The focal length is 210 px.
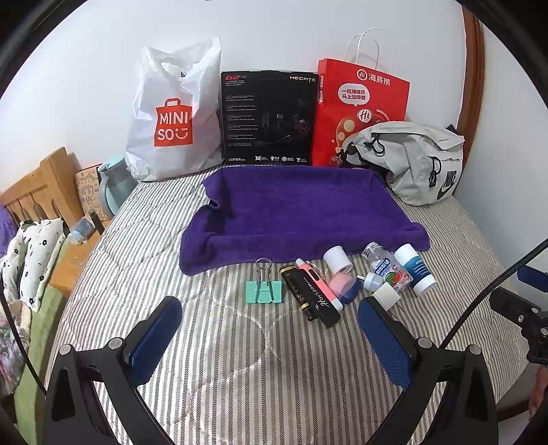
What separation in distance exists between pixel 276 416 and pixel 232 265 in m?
0.20

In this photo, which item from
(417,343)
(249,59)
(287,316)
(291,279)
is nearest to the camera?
(417,343)

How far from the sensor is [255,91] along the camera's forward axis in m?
0.37

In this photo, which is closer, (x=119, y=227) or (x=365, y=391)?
(x=365, y=391)

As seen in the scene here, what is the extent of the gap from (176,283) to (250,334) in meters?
0.12

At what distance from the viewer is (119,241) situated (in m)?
0.31

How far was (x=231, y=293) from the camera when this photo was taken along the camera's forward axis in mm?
248

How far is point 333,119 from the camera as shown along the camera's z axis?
0.40 meters

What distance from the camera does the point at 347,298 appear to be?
22.9 cm

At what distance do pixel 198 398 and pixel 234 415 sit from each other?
3.9 centimetres

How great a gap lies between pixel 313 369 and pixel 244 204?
28.4 cm

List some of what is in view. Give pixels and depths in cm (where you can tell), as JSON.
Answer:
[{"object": "green binder clip", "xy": [264, 290], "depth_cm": 23.8}, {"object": "black stick", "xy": [310, 295], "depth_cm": 22.5}, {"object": "black box", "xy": [269, 116], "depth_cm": 41.1}, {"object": "pink-and-blue case", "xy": [342, 285], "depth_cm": 23.8}, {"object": "wooden headboard", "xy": [40, 194]}, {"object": "red paper bag", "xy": [363, 110], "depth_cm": 37.1}]

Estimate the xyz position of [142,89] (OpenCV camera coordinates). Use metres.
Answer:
(-0.275, -0.318, 0.304)

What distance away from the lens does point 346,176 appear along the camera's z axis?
417 millimetres

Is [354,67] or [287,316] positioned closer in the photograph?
[287,316]

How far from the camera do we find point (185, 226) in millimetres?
336

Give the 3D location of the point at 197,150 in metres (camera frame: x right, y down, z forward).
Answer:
(-0.162, -0.189, 0.412)

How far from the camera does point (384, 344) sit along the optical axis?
2.88 inches
